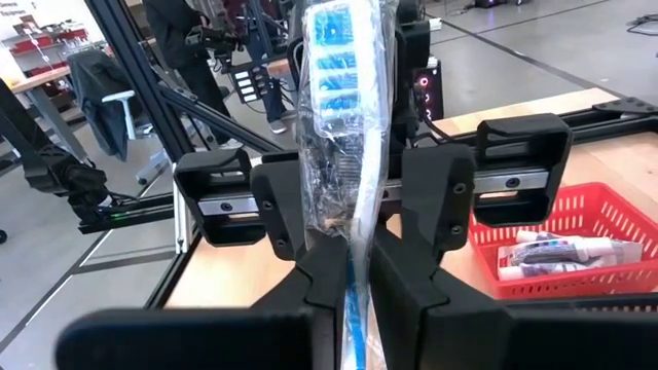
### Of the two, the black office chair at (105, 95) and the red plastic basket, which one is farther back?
the black office chair

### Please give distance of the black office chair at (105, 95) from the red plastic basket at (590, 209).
3.072 metres

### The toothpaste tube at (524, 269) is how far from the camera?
0.322 metres

